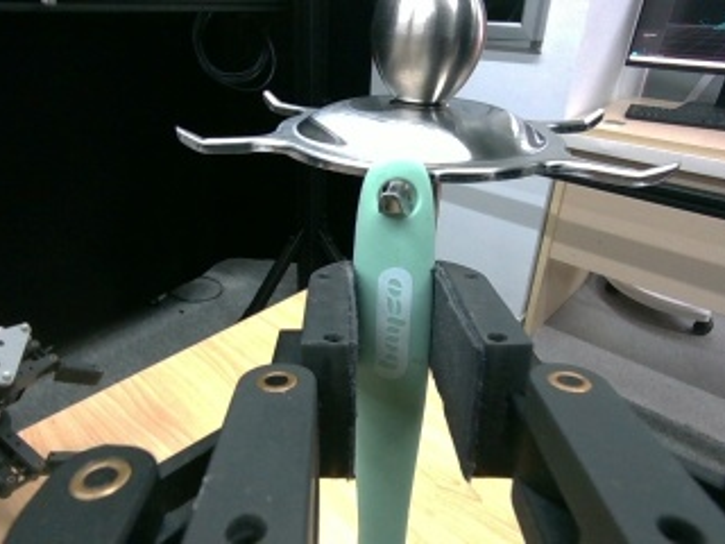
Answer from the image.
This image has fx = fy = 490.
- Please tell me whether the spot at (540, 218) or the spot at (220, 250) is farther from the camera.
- The spot at (220, 250).
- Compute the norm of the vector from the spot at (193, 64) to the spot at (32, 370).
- About 1.39 metres.
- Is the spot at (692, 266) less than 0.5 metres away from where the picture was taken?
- No.
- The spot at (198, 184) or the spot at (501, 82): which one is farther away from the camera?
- The spot at (198, 184).
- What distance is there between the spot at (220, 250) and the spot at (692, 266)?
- About 1.57 metres.
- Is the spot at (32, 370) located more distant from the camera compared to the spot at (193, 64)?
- No.
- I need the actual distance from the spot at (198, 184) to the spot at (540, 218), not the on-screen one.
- About 1.16 metres.
